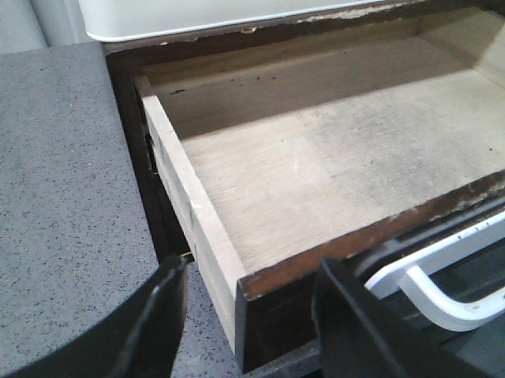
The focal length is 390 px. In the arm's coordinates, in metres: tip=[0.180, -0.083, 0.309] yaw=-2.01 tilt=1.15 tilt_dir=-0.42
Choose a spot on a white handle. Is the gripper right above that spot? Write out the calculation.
White handle: at (407, 273)
Spot straight below the gripper: (251, 289)
Gap right in the picture ~ 0.059 m
Gap up in the picture ~ 0.020 m
Picture right, in the arm's axes = (cos(yaw), sin(yaw)) = (cos(-2.01), sin(-2.01)) = (-0.425, -0.905)
Picture up, in the arm's axes = (-sin(yaw), cos(yaw)) = (0.905, -0.425)
Move = gap right * picture right + gap up * picture up = 0.059 * (-0.425, -0.905) + 0.020 * (0.905, -0.425) = (-0.007, -0.062) m
New position = tip + move = (0.180, -0.083) + (-0.007, -0.062) = (0.173, -0.145) m
Length of the move = sqrt((-0.007)**2 + (-0.062)**2) = 0.062 m
Lined up (within 0.02 m)? 0.062 >= 0.02, so no
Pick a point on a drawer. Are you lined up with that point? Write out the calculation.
Drawer: at (309, 147)
Spot straight below the gripper: (251, 289)
Gap right in the picture ~ 0.044 m
Gap up in the picture ~ 0.170 m
Picture right, in the arm's axes = (cos(yaw), sin(yaw)) = (cos(-2.01), sin(-2.01)) = (-0.425, -0.905)
Picture up, in the arm's axes = (-sin(yaw), cos(yaw)) = (0.905, -0.425)
Move = gap right * picture right + gap up * picture up = 0.044 * (-0.425, -0.905) + 0.170 * (0.905, -0.425) = (0.135, -0.112) m
New position = tip + move = (0.180, -0.083) + (0.135, -0.112) = (0.315, -0.195) m
Length of the move = sqrt(0.135**2 + (-0.112)**2) = 0.175 m
Lined up (within 0.02 m)? 0.175 >= 0.02, so no
